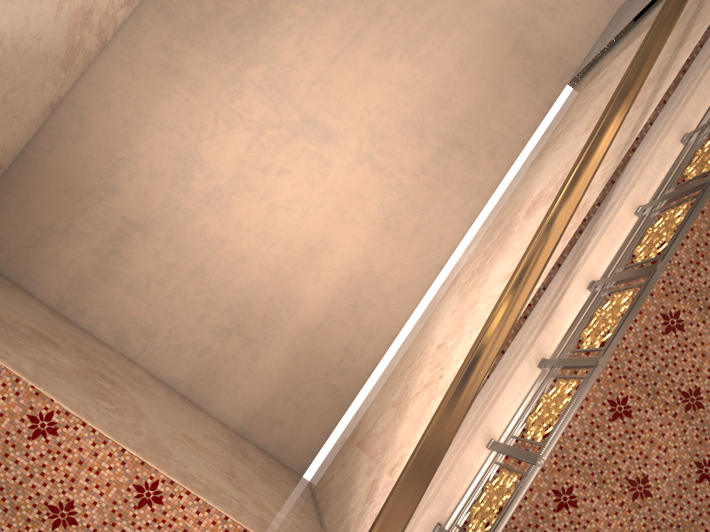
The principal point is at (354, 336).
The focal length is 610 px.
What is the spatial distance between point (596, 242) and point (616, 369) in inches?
26.8

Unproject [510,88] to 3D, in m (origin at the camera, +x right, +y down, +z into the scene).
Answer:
(1.62, -2.58, 6.34)

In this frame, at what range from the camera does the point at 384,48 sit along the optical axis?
20.3 ft

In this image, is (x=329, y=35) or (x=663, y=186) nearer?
(x=663, y=186)

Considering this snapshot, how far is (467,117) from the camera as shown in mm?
6265

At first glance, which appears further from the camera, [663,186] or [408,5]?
[408,5]

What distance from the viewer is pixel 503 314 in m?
2.67

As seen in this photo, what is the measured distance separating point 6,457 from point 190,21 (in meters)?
4.85

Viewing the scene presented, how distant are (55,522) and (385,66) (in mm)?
5233

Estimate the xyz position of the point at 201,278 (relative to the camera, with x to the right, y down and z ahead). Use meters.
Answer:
(-1.47, -0.55, 5.83)

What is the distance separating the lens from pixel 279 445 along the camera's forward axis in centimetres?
583

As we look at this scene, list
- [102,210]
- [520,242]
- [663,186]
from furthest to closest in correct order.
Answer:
[102,210] → [520,242] → [663,186]

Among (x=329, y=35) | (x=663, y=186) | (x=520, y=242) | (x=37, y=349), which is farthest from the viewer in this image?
(x=329, y=35)

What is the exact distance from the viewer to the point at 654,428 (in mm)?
3137

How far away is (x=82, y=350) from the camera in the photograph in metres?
4.49

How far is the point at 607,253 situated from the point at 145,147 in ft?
15.0

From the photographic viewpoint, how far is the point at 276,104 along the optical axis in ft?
19.8

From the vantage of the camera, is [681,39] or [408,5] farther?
[408,5]

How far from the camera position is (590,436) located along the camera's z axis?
122 inches

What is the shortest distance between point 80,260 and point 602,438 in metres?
4.78

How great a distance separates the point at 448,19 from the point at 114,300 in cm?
439

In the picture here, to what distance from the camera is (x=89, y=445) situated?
9.14 feet

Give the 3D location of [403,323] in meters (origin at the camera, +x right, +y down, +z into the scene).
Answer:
(0.48, -0.12, 6.05)
